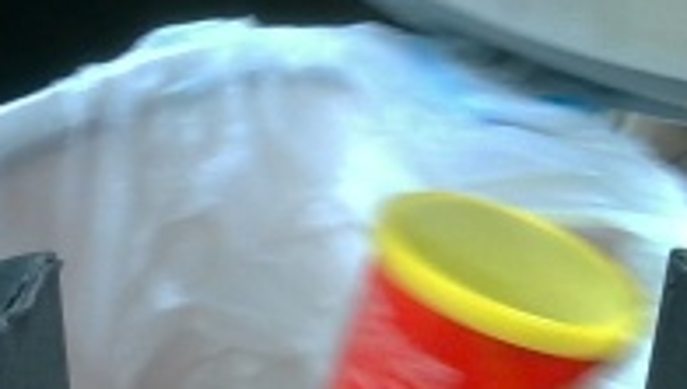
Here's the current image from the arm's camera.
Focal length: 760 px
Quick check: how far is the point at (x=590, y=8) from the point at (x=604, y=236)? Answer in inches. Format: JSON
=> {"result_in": 2.6}
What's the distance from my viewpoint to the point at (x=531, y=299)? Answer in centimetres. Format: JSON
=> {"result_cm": 19.6}
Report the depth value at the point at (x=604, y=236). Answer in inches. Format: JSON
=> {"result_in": 8.7}
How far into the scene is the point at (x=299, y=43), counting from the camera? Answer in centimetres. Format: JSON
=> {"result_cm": 29.0}
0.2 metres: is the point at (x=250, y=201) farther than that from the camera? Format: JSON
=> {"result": true}
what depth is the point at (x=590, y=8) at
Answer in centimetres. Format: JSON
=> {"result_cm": 22.9}
